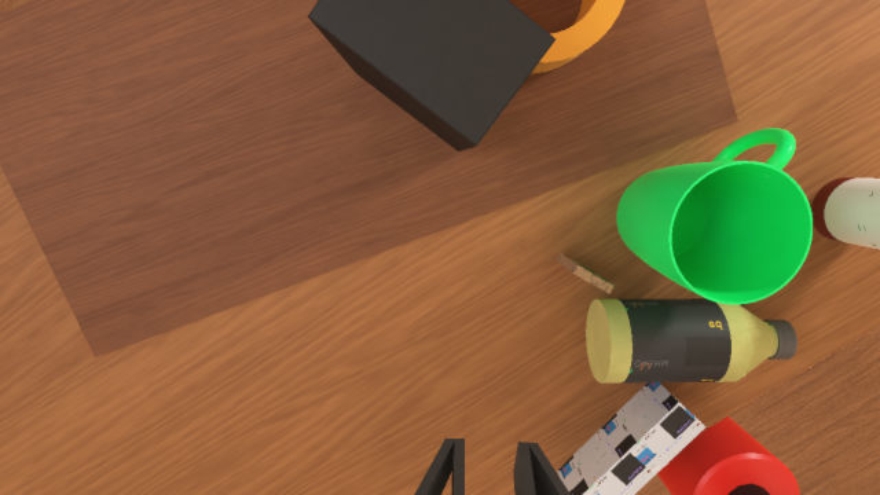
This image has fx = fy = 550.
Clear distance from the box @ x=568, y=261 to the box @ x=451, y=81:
11.3 centimeters
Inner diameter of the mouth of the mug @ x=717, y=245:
8.2 centimeters
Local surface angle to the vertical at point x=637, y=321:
45°
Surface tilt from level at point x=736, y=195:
86°
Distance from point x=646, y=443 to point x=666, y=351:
7.8 centimeters
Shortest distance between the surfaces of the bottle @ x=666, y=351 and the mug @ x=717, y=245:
2.1 centimeters
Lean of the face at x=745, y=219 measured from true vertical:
4°
